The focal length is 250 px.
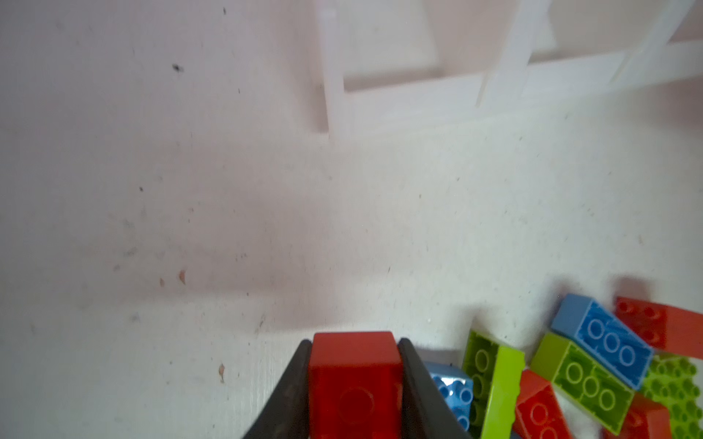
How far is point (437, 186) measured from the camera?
0.20 meters

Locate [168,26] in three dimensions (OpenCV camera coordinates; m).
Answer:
(-0.133, -0.127, 0.177)

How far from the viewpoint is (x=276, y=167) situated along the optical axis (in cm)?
17.9

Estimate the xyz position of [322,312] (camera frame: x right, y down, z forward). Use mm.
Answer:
(-22, 65, 174)

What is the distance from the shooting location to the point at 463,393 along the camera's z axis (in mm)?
165

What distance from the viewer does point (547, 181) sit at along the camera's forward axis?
0.702 ft

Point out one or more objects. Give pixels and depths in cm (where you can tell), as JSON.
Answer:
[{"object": "red brick", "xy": [355, 383]}, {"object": "white containers", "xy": [418, 90], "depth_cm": 15.4}, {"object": "loose legos", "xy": [593, 379], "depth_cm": 18.2}, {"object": "white table", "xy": [190, 228], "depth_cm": 16.6}]

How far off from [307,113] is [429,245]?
0.13 metres

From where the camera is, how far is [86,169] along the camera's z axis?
0.526 feet

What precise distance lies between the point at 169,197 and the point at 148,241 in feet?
0.10

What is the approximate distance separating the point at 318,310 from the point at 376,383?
0.11 metres

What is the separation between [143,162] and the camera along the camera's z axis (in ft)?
0.54

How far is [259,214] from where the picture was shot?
174mm

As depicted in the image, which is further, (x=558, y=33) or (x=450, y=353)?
(x=558, y=33)

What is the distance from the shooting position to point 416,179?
195 millimetres

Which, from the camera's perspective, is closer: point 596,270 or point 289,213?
point 289,213

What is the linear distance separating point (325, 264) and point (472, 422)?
0.14 metres
